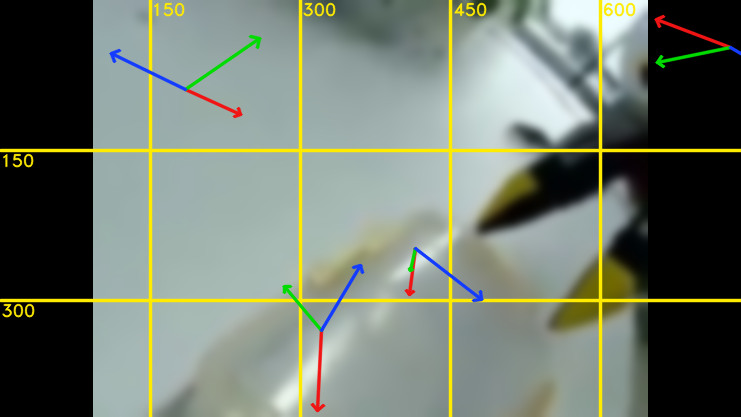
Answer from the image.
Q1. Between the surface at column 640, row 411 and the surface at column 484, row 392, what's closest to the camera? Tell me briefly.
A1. The closer one is the surface at column 484, row 392.

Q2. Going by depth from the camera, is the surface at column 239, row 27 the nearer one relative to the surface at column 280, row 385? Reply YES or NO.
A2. NO.

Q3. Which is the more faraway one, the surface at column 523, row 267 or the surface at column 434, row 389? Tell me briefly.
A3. The surface at column 523, row 267 is more distant.

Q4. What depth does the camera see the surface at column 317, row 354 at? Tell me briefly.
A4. Estimated at 136 mm.

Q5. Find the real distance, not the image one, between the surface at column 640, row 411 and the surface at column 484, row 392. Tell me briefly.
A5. About 2767 mm apart.

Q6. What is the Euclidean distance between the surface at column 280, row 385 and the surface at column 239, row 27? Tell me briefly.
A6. I'd say 421 mm.

